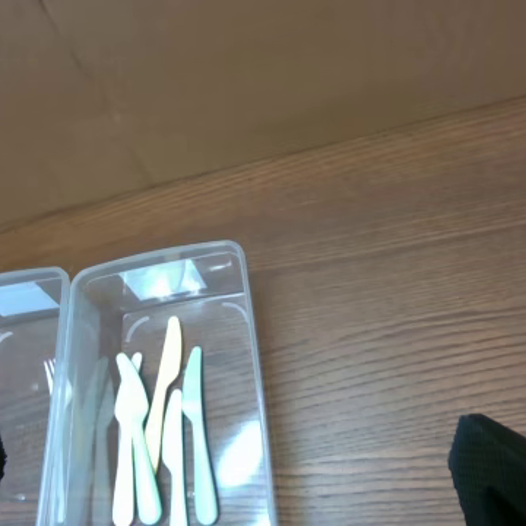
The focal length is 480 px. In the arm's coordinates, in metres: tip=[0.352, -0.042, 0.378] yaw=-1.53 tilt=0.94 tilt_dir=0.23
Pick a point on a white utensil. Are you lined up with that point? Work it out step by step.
White utensil: at (171, 358)
Spot straight below the gripper: (325, 497)
Error right in the image ≈ -0.154 m
Error up in the image ≈ 0.137 m
Image right, in the arm's axes = (cos(yaw), sin(yaw)) = (cos(-1.53), sin(-1.53)) = (0.041, -0.999)
Image up, in the arm's axes = (-sin(yaw), cos(yaw)) = (0.999, 0.041)
Move = error right * image right + error up * image up = -0.154 * (0.041, -0.999) + 0.137 * (0.999, 0.041) = (0.131, 0.159) m
Target = tip + move = (0.352, -0.042) + (0.131, 0.159) = (0.483, 0.117) m
Length of the move = sqrt(0.131^2 + 0.159^2) = 0.206 m
Lined up (within 0.02 m)? 0.206 >= 0.02, so no
